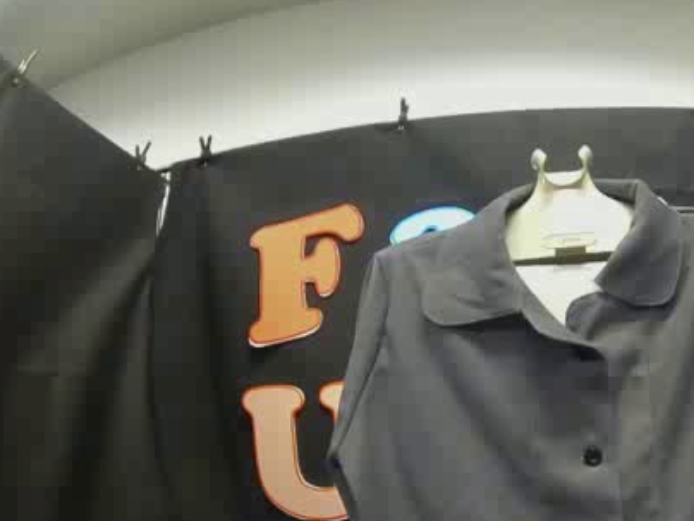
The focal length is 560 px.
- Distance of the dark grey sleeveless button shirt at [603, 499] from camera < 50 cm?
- Yes
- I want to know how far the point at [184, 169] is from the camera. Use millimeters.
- 1683 mm.
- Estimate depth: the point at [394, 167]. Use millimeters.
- It's about 1374 mm away.
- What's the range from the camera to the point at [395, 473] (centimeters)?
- I'd say 43.4 cm.
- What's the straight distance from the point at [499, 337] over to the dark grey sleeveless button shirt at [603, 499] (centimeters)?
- That's roughly 17.9 cm.
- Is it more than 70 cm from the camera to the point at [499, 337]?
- No
